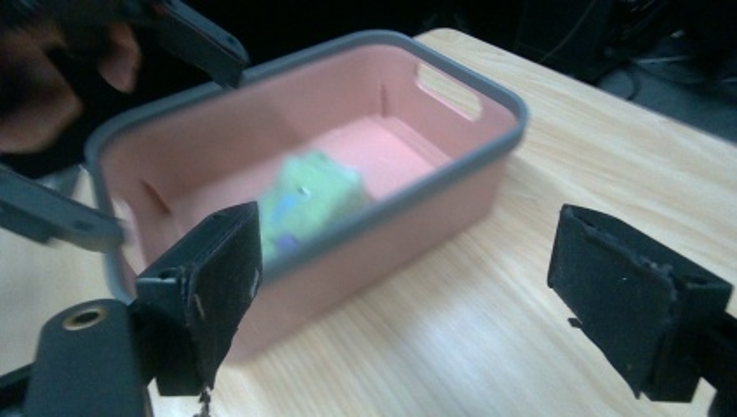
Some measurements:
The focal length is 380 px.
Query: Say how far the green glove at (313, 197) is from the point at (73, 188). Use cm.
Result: 27.2cm
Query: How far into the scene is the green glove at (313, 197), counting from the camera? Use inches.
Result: 10.4in
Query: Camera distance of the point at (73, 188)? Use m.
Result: 0.368m
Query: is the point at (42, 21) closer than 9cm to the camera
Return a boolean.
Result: false
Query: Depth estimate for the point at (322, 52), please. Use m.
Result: 0.338m
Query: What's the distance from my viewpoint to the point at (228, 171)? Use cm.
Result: 35.0cm
